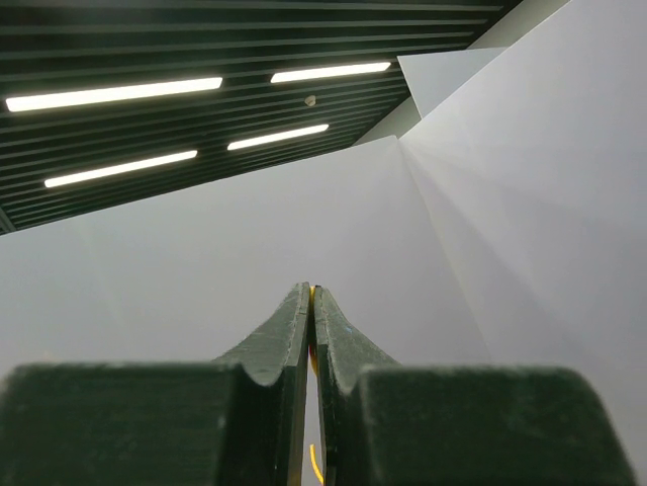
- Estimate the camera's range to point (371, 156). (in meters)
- 1.060 m
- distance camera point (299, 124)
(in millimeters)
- 3786 mm
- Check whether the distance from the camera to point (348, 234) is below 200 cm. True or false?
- true
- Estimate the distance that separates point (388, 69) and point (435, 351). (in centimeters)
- 317.4 cm
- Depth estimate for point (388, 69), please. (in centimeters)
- 355.0 cm
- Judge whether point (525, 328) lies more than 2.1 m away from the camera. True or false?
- false
